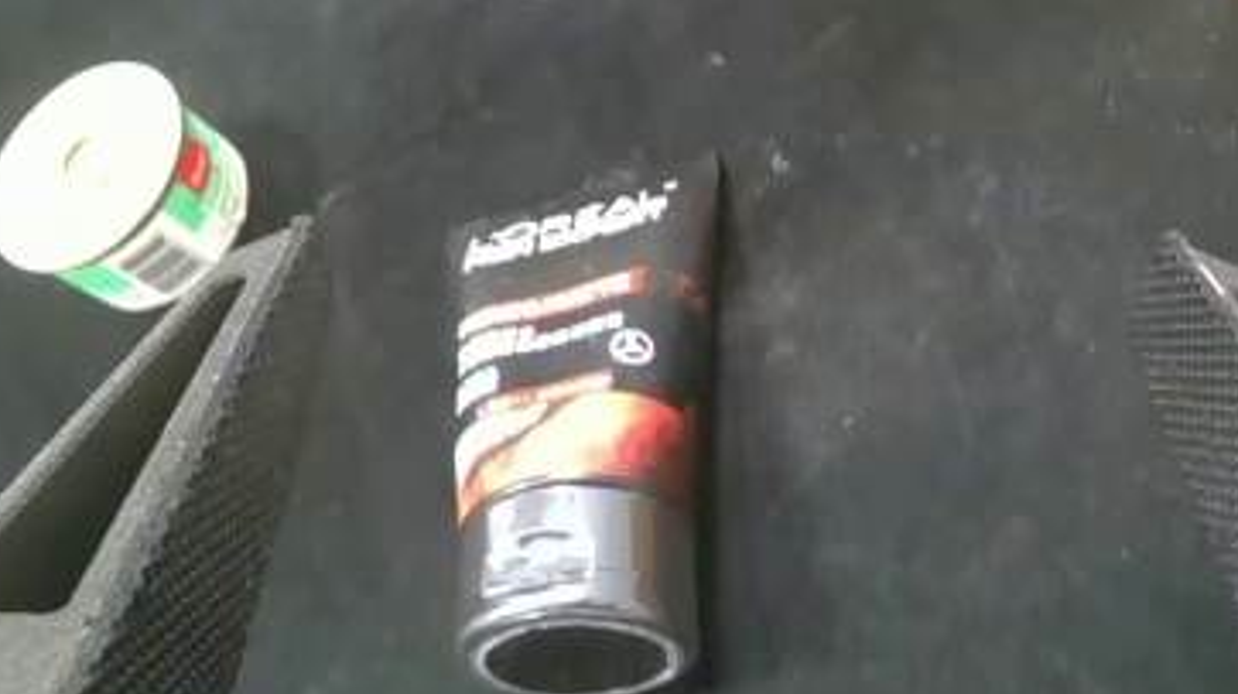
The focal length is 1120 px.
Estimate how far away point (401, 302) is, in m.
0.30
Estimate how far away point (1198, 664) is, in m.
0.21
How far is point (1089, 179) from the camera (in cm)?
25.3
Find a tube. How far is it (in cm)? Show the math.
Location: (583, 271)
Edge pixels: (459, 427), (695, 427)
Apparent span = 695 - 459 = 236 px
Real span ≈ 5.1 cm
Distance = focal length × real span / apparent span = 1120 × 5.1 / 236 = 24.2 cm
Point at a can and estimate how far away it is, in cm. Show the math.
Location: (121, 176)
Edge pixels: (38, 272), (198, 112)
Apparent span = √((198 - 38)² + (272 - 112)²) = 226 px
Real span ≈ 6.1 cm
Distance = focal length × real span / apparent span = 1120 × 6.1 / 226 = 30.2 cm
